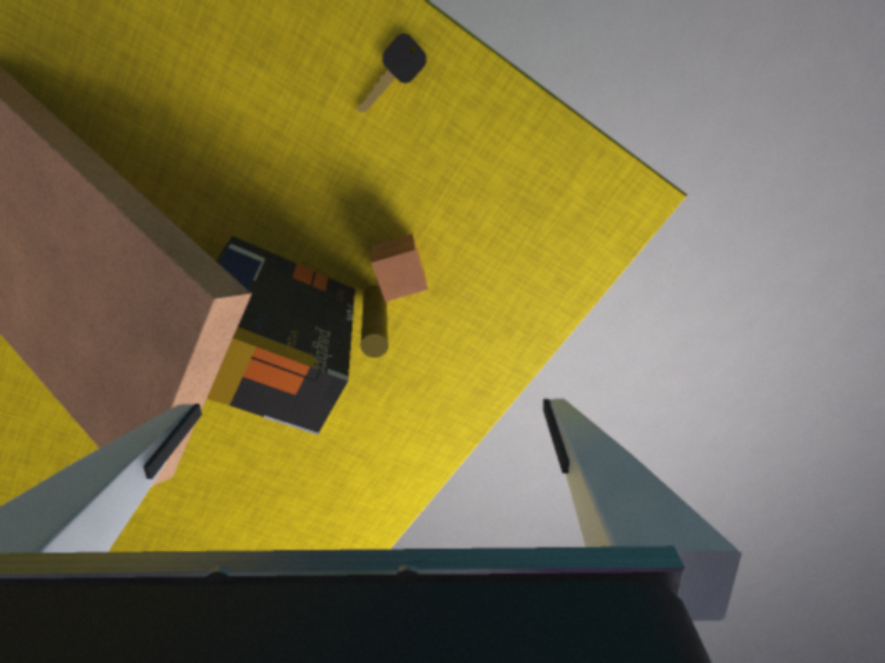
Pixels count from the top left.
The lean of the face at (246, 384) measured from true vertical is 90 deg.
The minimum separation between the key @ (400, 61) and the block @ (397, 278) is 8.9 cm.
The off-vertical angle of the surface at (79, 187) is 52 deg.
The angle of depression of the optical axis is 59 deg.
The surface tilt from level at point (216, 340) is 52 deg.
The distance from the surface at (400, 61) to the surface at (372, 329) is 17.0 cm.
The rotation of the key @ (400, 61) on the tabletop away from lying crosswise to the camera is 44 deg.
